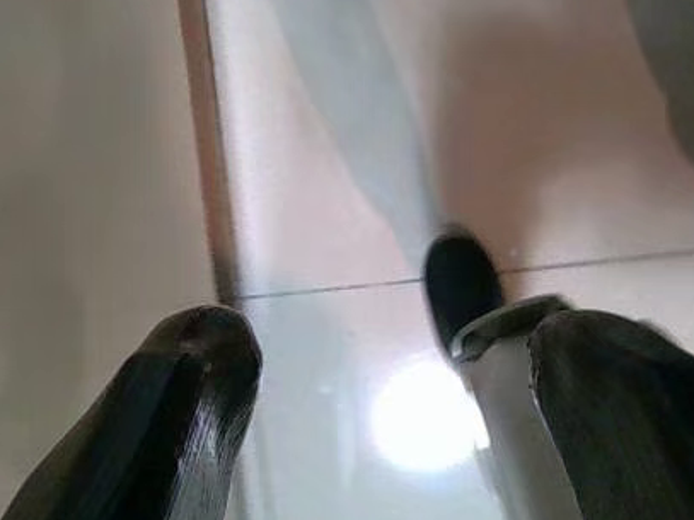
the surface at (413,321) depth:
63 centimeters
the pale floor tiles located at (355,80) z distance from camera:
60 centimeters
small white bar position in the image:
no small white bar in this image
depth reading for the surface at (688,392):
7 centimeters
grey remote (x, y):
no grey remote visible
